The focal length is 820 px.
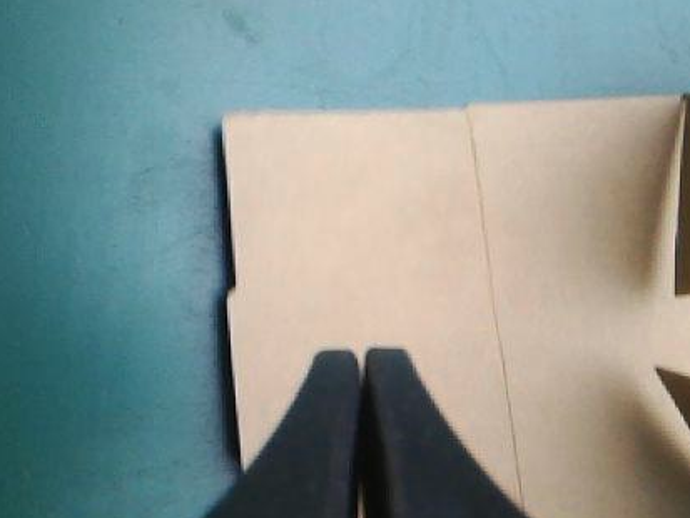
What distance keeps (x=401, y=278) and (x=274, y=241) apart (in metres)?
0.051

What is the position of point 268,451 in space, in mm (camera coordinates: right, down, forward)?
(-8, 20, 90)

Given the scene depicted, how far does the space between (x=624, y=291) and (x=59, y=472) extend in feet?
0.730

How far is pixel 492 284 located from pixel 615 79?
0.347 feet

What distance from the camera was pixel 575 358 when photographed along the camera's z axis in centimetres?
33.2

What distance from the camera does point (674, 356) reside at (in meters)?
0.345

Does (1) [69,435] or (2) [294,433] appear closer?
(2) [294,433]

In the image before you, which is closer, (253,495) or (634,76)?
(253,495)

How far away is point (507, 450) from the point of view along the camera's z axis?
0.321 metres

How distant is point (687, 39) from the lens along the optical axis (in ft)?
1.169

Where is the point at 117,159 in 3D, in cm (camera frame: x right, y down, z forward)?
(-7.8, -3.4, 28.5)

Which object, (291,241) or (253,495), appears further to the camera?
(291,241)

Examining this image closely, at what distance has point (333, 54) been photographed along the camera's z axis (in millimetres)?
310

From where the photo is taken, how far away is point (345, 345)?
0.304 meters

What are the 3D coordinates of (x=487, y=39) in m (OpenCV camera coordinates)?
(0.058, -0.089, 0.328)

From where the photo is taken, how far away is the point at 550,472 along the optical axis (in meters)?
0.325

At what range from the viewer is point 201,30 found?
0.295 metres

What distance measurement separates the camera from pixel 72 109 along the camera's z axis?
282 millimetres

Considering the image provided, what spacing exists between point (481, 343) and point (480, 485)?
0.240 m

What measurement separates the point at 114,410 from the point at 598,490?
186 mm
